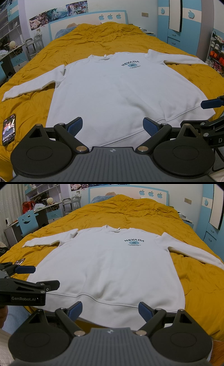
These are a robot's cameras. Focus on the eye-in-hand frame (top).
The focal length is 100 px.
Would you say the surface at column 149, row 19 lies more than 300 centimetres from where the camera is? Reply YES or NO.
NO
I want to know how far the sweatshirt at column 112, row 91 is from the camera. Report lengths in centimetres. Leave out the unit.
30.7
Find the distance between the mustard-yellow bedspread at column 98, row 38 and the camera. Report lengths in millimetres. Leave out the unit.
1209
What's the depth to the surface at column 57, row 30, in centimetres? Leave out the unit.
159.6
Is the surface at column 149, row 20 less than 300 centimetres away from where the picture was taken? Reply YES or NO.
YES
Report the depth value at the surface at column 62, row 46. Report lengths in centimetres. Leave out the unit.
106.3
